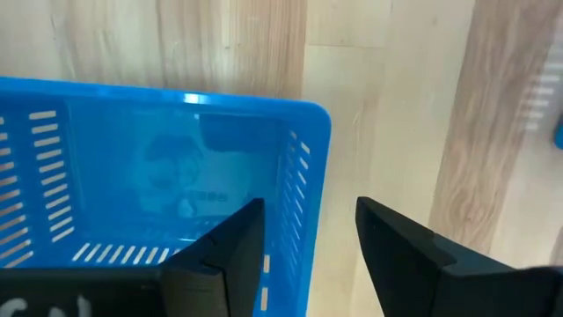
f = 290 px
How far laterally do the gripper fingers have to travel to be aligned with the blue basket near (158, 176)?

87 millimetres to the left.

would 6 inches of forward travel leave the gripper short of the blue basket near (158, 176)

No.

